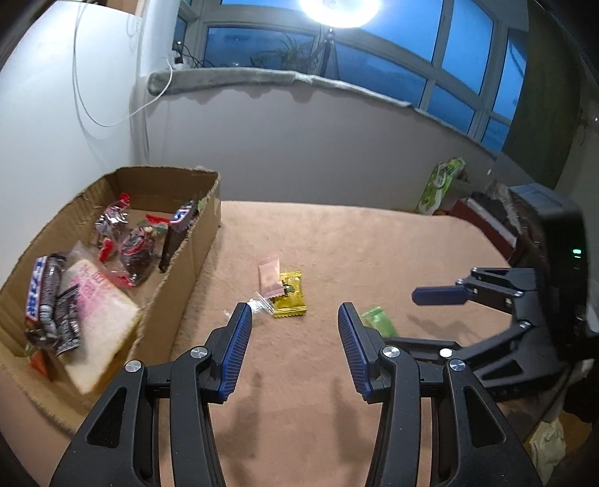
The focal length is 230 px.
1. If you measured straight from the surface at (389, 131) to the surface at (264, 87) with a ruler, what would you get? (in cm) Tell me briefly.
Looks like 43.9cm.
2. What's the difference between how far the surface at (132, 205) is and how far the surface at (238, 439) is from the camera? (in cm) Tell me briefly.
Looks like 14.3cm.
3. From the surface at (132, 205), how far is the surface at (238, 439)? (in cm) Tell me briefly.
Around 29.5cm.
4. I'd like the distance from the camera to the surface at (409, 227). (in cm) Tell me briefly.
Roughly 34.3cm from the viewpoint.
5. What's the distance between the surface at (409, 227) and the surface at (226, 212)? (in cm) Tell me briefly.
approx 28.0cm
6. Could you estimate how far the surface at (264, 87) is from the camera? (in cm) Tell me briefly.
Looks like 52.8cm.
